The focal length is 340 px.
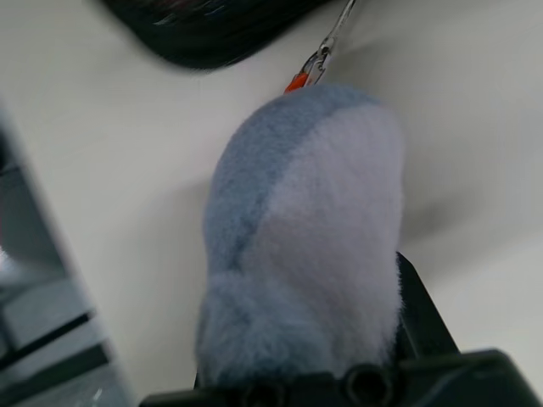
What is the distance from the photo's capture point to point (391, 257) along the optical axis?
0.073m

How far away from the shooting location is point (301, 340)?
0.221 ft

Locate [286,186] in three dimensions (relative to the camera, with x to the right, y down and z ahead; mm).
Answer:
(4, -3, 65)

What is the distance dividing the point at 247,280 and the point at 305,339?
0.055 feet

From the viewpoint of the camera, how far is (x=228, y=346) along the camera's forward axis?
2.71 inches

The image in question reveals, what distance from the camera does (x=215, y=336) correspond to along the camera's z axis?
71 millimetres

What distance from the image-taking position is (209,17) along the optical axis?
121mm

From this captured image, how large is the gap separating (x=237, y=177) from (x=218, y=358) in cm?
3.8

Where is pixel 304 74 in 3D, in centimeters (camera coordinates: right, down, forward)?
(1.4, -5.0, 12.8)

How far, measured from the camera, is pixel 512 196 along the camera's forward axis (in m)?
0.142

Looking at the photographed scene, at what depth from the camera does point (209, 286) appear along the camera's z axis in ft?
0.247

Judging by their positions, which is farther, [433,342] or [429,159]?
[429,159]

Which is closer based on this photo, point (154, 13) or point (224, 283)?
point (224, 283)

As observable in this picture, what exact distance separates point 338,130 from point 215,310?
47 millimetres

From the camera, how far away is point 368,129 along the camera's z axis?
2.94 inches

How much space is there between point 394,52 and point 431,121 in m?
0.031

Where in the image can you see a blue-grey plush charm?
(305, 245)

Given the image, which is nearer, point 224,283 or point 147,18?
point 224,283
